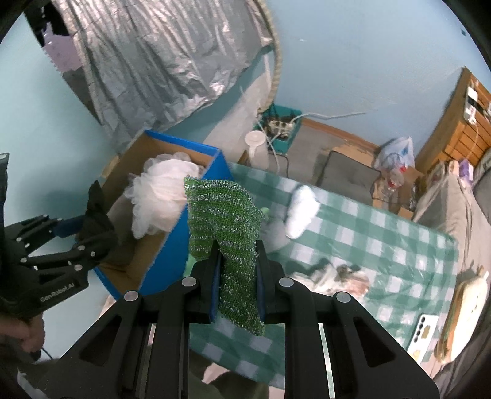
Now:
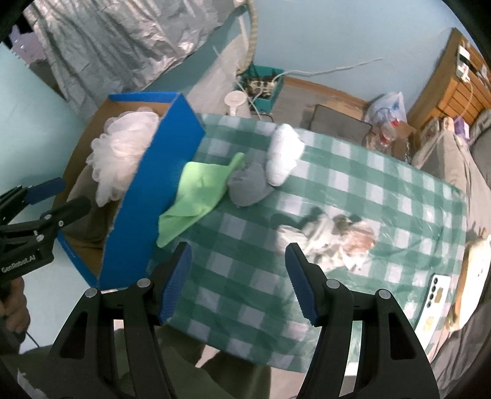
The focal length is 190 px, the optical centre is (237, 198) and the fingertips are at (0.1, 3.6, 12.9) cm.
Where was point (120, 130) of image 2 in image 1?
[162, 174]
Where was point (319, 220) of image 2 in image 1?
[325, 269]
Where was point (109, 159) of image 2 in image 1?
[150, 198]
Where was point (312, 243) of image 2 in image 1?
[318, 287]
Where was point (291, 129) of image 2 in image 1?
[309, 189]
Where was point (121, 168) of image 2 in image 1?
[161, 210]
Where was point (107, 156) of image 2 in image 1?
[148, 195]
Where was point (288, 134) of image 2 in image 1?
[307, 195]
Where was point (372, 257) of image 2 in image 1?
[366, 299]
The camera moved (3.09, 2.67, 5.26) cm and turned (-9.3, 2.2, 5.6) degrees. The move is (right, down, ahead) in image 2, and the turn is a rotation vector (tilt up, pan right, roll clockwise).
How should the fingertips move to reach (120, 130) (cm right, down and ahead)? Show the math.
Match in image 1: (162, 174)
Lens distortion: too large to triangulate
Depth ~ 22.8 cm
Right of the camera ~ -17.2 cm
Down from the camera ~ -10.0 cm
From the fingertips = (right, down, depth) - fingertips = (-17.2, -10.0, 22.8) - (0.1, 3.6, 12.9) = (-17.3, -13.6, 9.9) cm
Would closing now pinch that exact spot? no
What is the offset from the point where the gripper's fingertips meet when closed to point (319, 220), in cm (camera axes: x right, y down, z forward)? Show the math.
Match in image 1: (325, 269)
Lens distortion: too large to triangulate
Depth ~ 22.5 cm
Right of the camera ~ 10.5 cm
Down from the camera ~ 2.8 cm
From the fingertips = (right, down, depth) - fingertips = (10.5, 2.8, 22.5) - (0.1, 3.6, 12.9) = (10.4, -0.8, 9.6) cm
Would closing now pinch that exact spot? no
